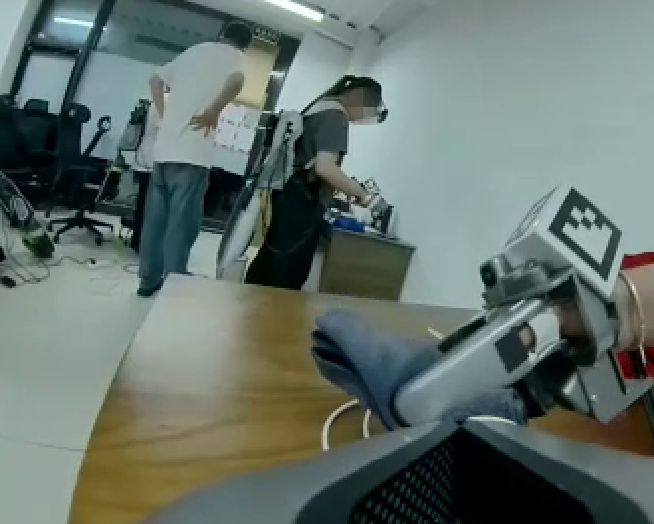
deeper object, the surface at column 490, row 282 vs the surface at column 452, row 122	The surface at column 452, row 122
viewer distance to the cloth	159 millimetres
